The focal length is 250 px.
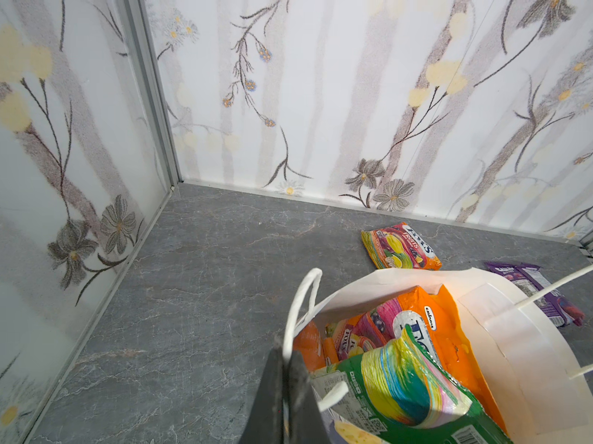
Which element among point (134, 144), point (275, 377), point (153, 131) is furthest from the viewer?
point (153, 131)

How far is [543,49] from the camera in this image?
459mm

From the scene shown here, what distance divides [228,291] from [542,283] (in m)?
0.690

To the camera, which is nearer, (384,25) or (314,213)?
(384,25)

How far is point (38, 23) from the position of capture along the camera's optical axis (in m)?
0.269

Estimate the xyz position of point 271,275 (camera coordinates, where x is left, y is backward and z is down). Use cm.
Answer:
(5.1, -49.5, 10.1)

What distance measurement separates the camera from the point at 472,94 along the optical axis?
51.0cm

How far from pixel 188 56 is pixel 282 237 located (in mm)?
383

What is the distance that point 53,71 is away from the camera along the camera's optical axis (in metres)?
0.292

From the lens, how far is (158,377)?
14.01 inches

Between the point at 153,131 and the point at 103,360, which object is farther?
the point at 153,131

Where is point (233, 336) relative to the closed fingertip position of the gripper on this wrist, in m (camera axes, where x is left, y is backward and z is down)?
(0.101, -0.313, 0.129)

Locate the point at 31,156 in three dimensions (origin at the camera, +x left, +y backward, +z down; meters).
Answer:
(0.316, -0.278, -0.073)

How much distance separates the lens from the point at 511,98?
0.512 meters

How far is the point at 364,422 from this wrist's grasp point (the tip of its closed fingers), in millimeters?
185

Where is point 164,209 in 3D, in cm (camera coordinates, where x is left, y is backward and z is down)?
(30.3, -55.4, -2.7)

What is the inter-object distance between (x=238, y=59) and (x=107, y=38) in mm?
208

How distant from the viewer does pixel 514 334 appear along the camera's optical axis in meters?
0.263

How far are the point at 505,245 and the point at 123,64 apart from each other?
3.118ft

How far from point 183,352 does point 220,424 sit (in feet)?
0.361

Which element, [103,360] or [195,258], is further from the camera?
[195,258]

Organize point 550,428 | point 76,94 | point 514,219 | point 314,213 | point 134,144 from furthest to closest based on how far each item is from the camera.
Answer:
1. point 514,219
2. point 314,213
3. point 134,144
4. point 76,94
5. point 550,428

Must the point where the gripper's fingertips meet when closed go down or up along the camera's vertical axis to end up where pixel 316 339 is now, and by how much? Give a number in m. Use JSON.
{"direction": "down", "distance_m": 0.095}

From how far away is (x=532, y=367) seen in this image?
0.822 ft

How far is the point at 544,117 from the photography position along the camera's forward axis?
0.534 m

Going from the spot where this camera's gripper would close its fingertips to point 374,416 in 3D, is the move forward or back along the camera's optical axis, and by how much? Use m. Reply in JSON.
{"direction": "forward", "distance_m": 0.122}

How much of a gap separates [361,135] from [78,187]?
1.750 ft
